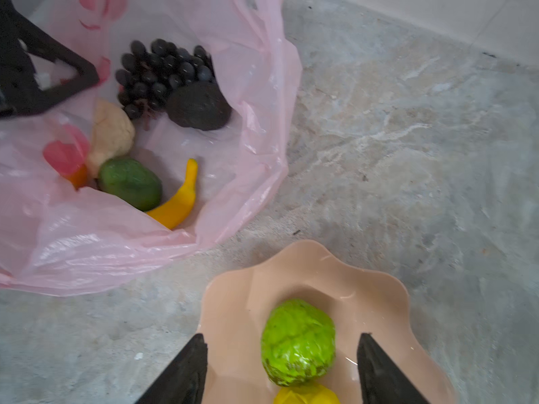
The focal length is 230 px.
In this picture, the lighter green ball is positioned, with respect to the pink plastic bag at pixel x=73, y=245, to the right.
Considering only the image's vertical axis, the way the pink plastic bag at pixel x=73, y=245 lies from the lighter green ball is up.
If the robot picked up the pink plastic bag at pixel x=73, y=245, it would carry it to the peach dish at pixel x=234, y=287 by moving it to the right in the frame.
